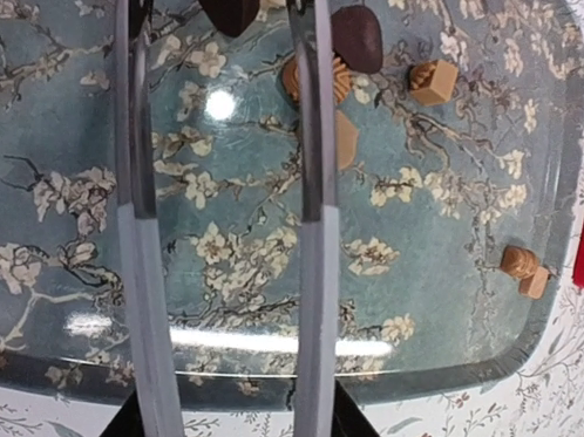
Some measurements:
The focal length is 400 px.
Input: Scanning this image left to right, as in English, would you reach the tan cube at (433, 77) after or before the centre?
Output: After.
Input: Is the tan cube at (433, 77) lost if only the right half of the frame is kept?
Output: No.
